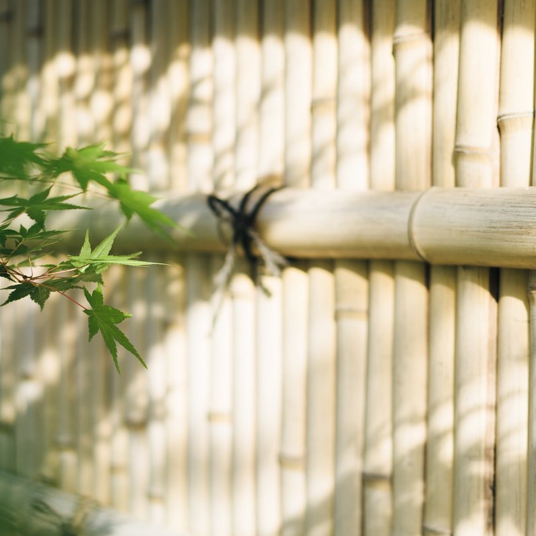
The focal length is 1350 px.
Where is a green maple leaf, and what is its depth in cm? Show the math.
Position in the image: (104, 256)
Opposite edges: (69, 257), (159, 263)
Span in the image = √((159 − 69)² + (263 − 257)²) = 90 px
Physical span ≈ 5.8 cm
Distance from the camera = focal length × physical span ÷ span in the image = 1350 × 5.8 ÷ 90 = 87.0 cm
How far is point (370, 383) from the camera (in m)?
1.160
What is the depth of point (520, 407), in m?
1.047
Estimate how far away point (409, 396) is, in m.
1.125
